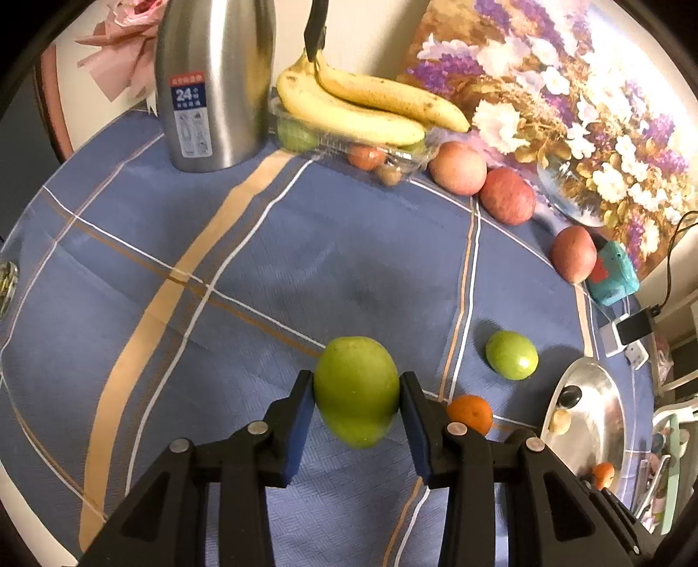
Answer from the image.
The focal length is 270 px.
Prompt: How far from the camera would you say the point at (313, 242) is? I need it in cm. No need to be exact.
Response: About 21 centimeters from the camera.

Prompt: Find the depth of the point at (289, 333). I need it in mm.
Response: Around 180 millimeters.

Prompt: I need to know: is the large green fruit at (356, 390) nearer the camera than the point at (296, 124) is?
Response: Yes.

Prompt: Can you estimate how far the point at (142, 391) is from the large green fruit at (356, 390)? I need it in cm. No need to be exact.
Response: 15 centimeters

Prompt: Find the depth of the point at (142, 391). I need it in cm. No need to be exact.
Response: About 14 centimeters.

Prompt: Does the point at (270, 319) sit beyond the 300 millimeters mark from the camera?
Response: No.

